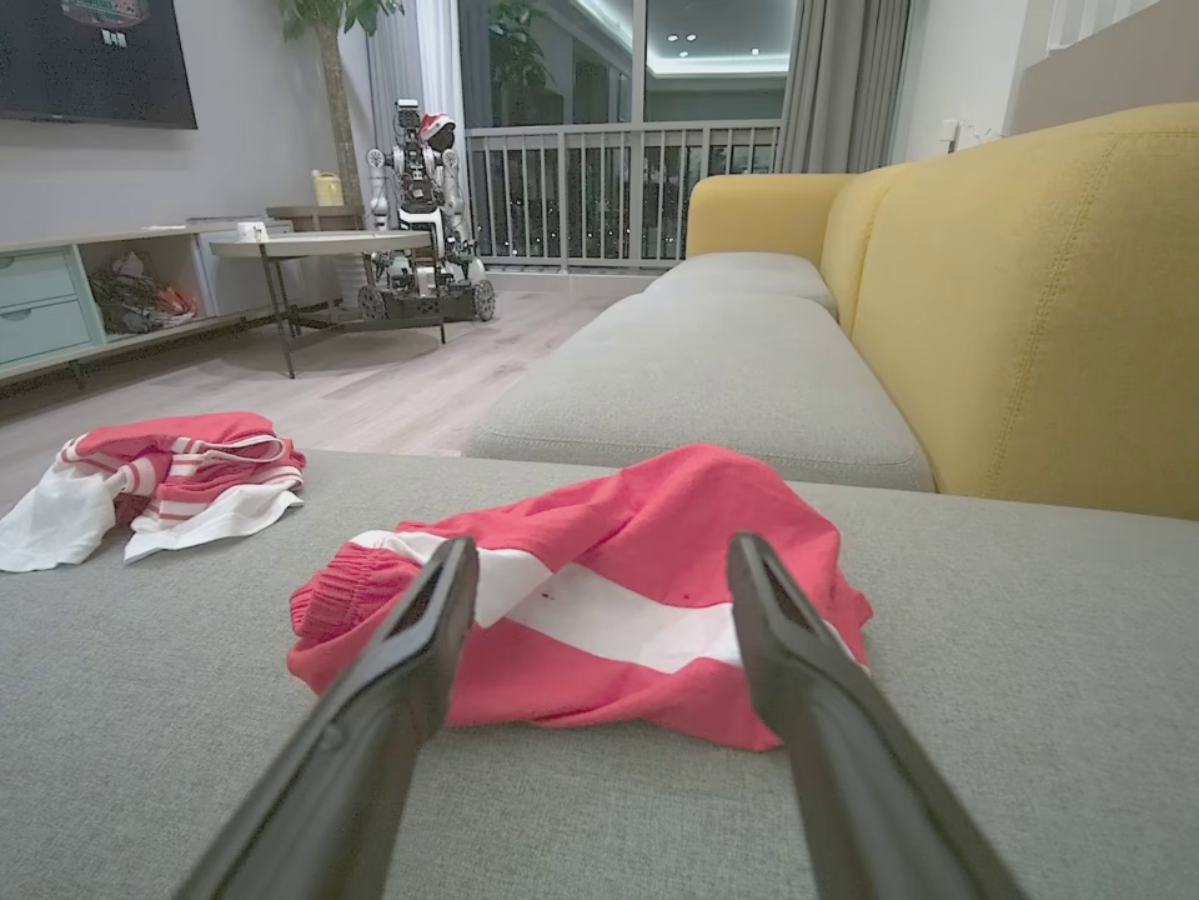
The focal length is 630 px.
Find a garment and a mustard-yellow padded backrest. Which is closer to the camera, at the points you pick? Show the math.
Garment: pixel (598, 645), depth: about 27.0 cm
Mustard-yellow padded backrest: pixel (1120, 320), depth: about 50.6 cm
Depths: 27.0 < 50.6
Answer: garment
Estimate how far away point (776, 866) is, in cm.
21.8
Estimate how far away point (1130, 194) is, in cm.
48.3
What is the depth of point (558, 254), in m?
3.914
